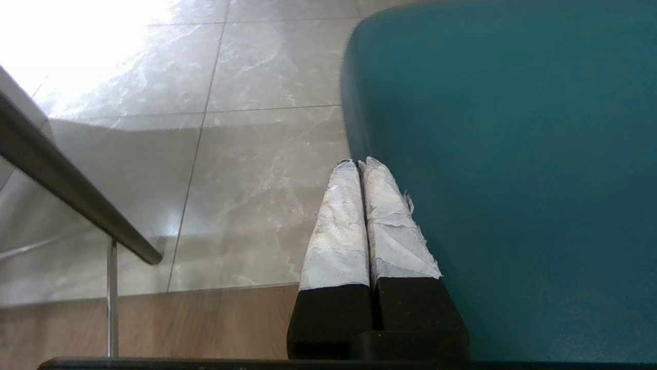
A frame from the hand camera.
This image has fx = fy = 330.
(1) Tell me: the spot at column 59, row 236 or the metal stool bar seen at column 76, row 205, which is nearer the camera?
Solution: Going with the metal stool bar seen at column 76, row 205.
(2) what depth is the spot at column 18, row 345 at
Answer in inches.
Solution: Approximately 26 inches.
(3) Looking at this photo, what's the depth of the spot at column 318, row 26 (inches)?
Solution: Somewhere near 56 inches.
